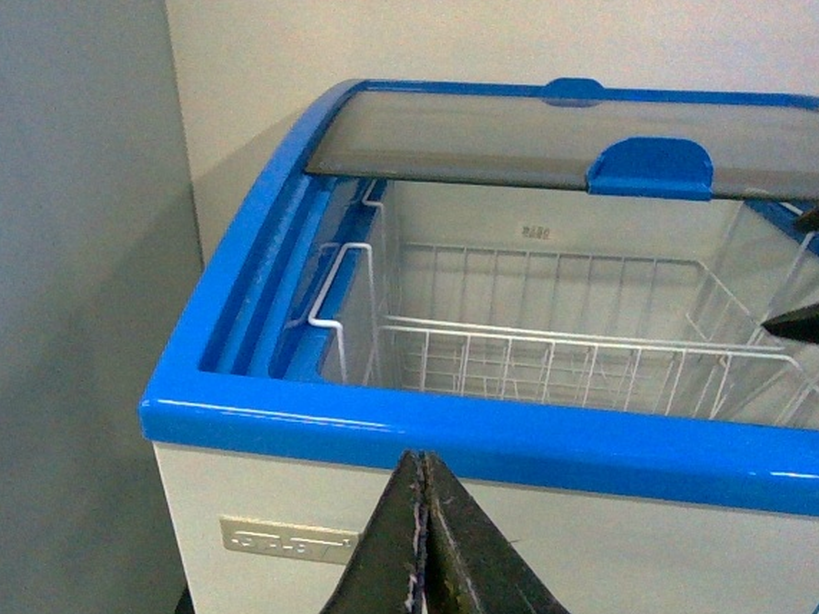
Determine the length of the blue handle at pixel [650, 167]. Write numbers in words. three inches
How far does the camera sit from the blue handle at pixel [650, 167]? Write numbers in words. fifteen inches
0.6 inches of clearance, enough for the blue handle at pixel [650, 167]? no
